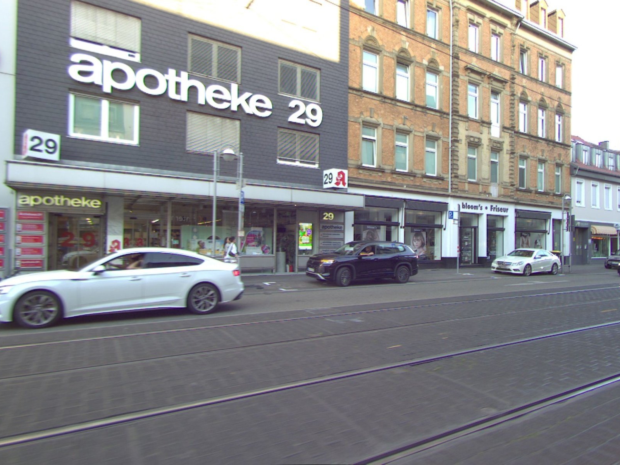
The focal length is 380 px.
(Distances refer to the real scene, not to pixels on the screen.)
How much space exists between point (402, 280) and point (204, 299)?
9.18 m

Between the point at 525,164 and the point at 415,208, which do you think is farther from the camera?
the point at 525,164

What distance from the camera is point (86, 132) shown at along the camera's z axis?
13.8m

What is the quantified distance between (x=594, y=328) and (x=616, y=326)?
0.49 m

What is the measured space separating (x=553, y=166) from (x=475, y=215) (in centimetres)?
981

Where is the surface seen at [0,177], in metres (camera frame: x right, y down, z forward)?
(-10.01, -1.72, 12.69)

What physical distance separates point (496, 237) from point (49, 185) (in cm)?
2511

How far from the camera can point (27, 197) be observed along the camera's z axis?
12879 mm

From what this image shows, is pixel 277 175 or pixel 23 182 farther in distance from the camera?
pixel 277 175

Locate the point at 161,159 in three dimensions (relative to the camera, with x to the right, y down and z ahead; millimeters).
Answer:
(-5715, -2685, 14878)

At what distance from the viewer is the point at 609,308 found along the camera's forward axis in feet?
27.4

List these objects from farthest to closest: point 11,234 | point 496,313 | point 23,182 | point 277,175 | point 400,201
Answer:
1. point 400,201
2. point 277,175
3. point 11,234
4. point 23,182
5. point 496,313

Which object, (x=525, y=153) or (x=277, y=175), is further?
(x=525, y=153)

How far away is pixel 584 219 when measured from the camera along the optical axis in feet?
101

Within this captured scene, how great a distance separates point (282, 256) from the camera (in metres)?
18.0

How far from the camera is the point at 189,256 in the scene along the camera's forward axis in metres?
8.26

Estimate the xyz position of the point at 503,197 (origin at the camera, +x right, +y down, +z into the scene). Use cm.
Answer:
(1281, -225, 2487)

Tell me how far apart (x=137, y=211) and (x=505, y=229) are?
22.3 meters

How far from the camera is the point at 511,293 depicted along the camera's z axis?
1065 centimetres

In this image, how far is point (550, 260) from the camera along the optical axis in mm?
21096

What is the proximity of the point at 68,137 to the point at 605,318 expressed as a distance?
16.1 metres

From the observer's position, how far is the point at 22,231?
1293 cm

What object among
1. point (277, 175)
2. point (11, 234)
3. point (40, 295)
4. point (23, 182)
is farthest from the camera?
point (277, 175)
